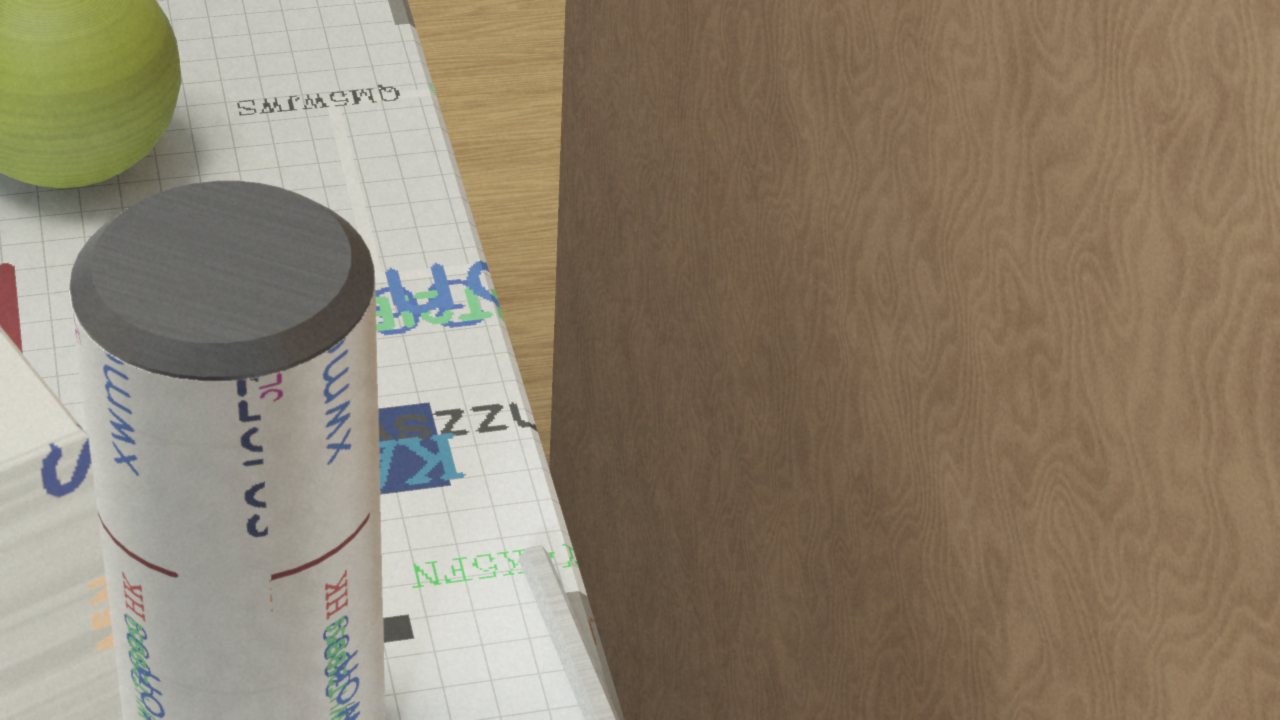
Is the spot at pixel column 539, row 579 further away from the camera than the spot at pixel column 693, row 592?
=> no
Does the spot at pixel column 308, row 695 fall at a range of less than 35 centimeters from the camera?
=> no
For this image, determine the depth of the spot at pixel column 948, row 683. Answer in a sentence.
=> I'd estimate 83.7 centimeters.
